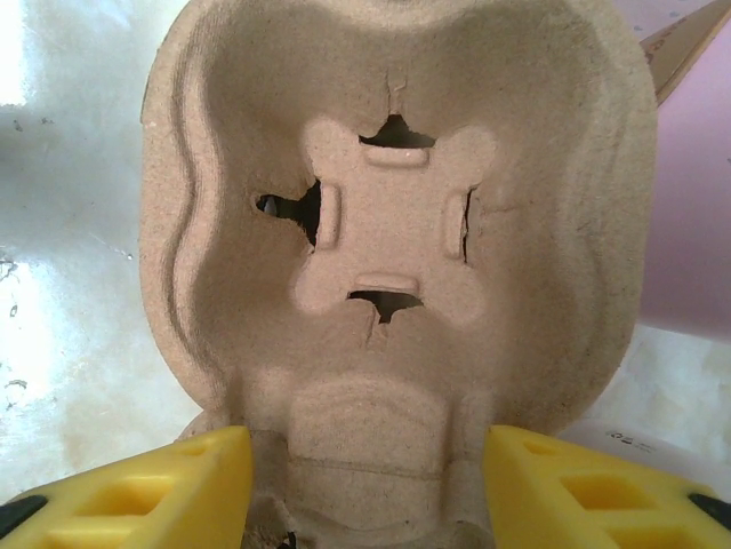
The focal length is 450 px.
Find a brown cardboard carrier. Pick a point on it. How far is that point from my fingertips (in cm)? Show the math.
Where the fingertips would meet: at (368, 449), depth ≈ 9.3 cm
Brown cardboard carrier: at (496, 217), depth ≈ 11.5 cm
Forward = object depth - fingertip depth = 11.5 - 9.3 = 2.2 cm
Right of the fingertips ≈ 3.3 cm
Down from the fingertips ≈ -5.1 cm
Distance = √(forward² + right² + down²) = √(2.2² + 3.3² + (-5.1)²) = 6.5 cm
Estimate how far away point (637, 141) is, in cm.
8.4
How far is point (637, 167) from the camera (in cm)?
8.4
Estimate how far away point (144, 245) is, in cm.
9.5
